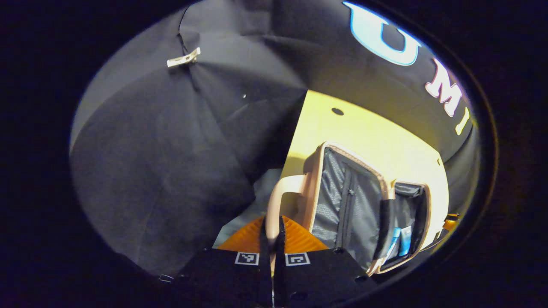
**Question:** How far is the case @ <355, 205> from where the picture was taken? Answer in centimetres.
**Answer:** roughly 21.0 cm

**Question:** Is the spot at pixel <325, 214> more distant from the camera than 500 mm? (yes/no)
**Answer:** no

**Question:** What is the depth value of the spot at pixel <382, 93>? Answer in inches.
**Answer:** roughly 15.3 in

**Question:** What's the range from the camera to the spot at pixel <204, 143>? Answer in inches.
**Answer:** roughly 15.4 in

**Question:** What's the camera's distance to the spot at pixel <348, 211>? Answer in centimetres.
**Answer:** roughly 19.9 cm

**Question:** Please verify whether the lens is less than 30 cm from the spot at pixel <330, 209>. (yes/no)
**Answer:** yes

